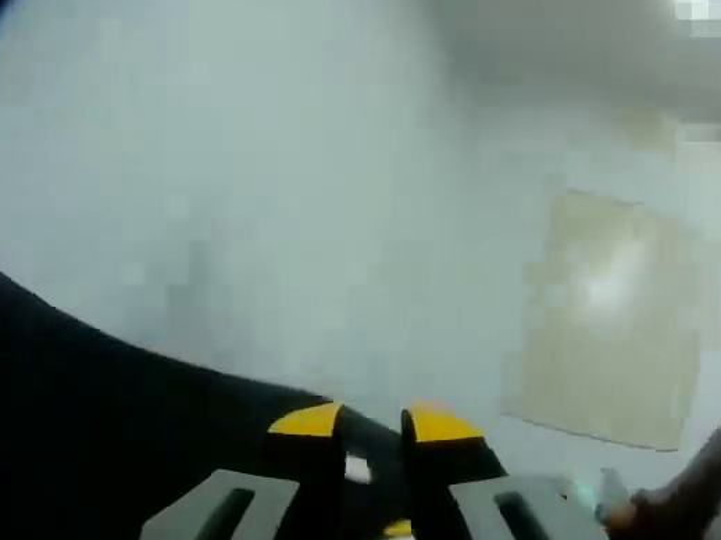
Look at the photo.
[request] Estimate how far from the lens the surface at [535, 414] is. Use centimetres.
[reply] 57.5 cm, roughly.
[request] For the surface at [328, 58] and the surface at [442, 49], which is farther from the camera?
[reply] The surface at [442, 49], it's more distant.
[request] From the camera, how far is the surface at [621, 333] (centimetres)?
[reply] It's roughly 52.6 cm from the lens.
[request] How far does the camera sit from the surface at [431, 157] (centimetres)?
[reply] It's about 106.0 cm away.
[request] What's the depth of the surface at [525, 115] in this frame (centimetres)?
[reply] Maybe 93.6 cm.
